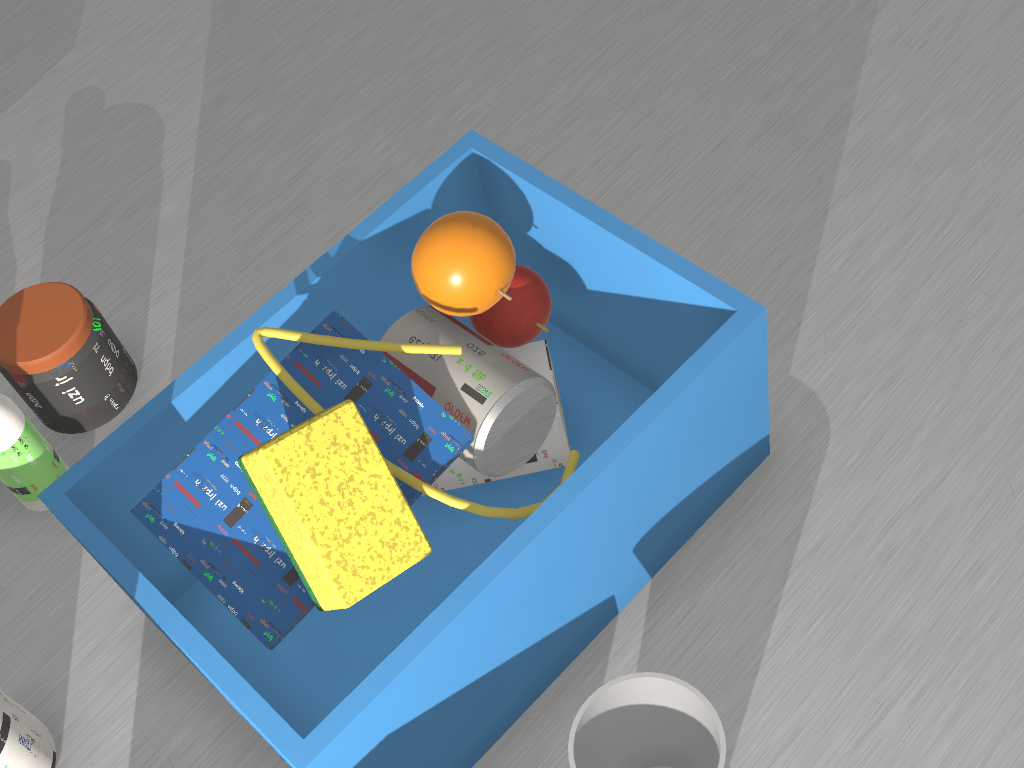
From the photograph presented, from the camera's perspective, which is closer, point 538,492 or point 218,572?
point 218,572

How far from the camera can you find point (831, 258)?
3.419 ft

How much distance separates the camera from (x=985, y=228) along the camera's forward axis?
3.391ft

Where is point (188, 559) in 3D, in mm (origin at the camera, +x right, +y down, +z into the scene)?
(-195, 106, 814)

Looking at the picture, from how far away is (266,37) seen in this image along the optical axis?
1.309m

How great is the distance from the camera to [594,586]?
2.789 feet

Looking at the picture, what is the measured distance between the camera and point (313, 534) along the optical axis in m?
0.755

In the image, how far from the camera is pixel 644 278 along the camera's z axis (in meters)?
0.880

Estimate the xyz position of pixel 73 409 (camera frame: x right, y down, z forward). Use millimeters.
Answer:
(-337, 20, 1037)

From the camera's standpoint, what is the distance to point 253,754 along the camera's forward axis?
891 millimetres

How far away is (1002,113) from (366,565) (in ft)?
2.187

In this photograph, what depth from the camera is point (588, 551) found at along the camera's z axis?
0.815 meters

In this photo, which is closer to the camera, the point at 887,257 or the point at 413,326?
the point at 413,326

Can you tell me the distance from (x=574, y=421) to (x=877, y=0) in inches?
19.81

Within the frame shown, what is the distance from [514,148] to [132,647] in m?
0.521

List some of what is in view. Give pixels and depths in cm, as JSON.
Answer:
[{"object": "jar", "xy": [64, 358], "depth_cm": 100.0}]

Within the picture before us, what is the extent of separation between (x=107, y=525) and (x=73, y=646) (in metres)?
0.141

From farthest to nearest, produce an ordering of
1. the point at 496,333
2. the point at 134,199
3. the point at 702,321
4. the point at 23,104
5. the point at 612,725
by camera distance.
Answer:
1. the point at 23,104
2. the point at 134,199
3. the point at 496,333
4. the point at 702,321
5. the point at 612,725
